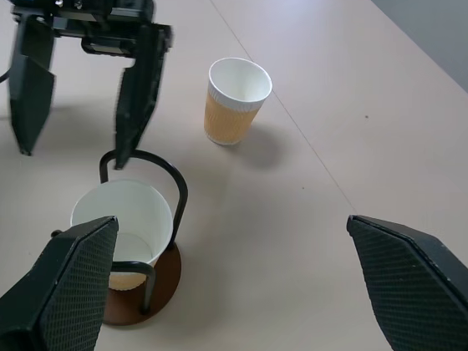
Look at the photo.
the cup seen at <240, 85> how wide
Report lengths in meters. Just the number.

0.064

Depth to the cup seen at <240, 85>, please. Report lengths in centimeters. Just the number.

38.8

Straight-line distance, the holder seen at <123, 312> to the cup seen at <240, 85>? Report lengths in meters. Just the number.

0.276

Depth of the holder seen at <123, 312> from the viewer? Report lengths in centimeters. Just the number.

28.2

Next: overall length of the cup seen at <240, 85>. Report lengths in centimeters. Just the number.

9.7

